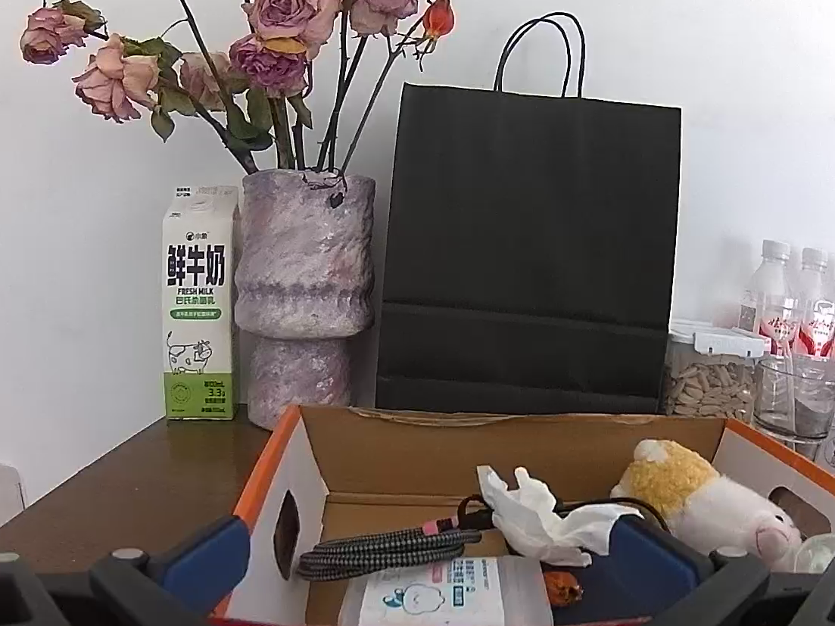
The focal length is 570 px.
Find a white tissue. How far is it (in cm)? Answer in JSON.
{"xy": [525, 516], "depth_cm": 24.6}
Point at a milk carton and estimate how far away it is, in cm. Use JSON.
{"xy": [197, 226], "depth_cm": 49.6}
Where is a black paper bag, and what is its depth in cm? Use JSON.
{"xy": [530, 253], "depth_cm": 47.3}
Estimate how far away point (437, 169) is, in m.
0.47
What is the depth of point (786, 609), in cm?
7.7
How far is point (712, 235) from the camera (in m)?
0.56
